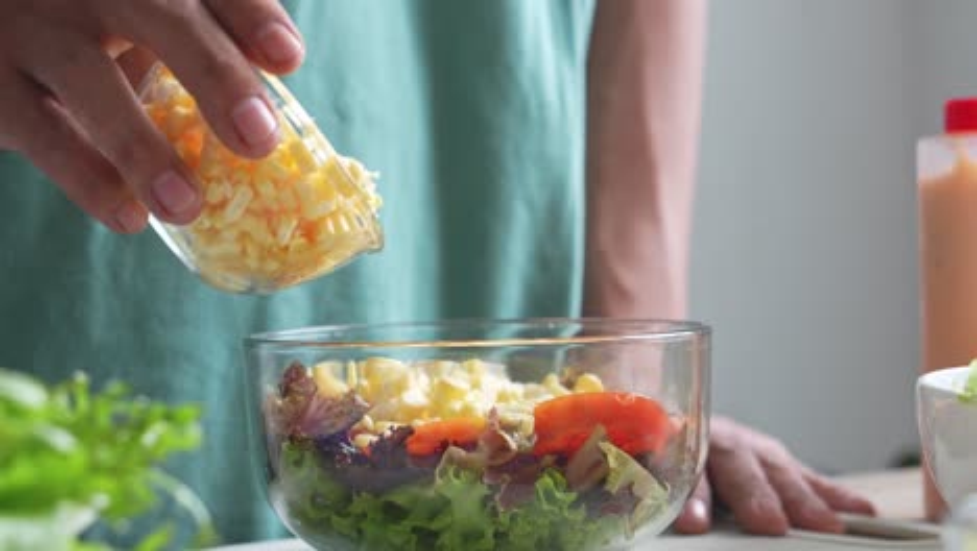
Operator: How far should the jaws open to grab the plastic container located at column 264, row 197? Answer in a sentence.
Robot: The plastic container located at column 264, row 197 has a width of 6.9 centimeters.
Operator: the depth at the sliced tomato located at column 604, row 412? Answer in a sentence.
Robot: Judging by eye, the sliced tomato located at column 604, row 412 is 76.8 centimeters from the camera.
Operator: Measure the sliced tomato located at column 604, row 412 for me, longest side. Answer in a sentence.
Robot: The object referred to as the sliced tomato located at column 604, row 412 is roughly 4.7 centimeters long.
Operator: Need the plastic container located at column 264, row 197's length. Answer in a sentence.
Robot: The true length of the plastic container located at column 264, row 197, not its pixel size, is 9.8 centimeters.
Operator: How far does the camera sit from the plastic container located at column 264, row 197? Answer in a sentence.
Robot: The depth of the plastic container located at column 264, row 197 is 78.9 centimeters.
